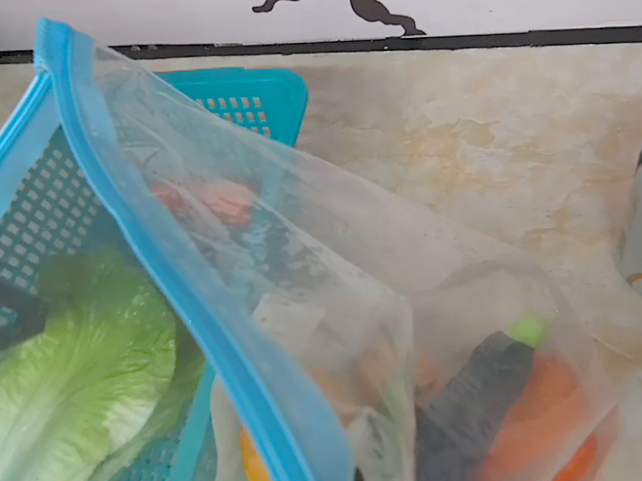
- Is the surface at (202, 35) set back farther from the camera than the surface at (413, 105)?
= yes
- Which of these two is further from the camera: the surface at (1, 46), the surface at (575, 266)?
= surface at (1, 46)
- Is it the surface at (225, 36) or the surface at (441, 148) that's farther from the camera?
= surface at (225, 36)
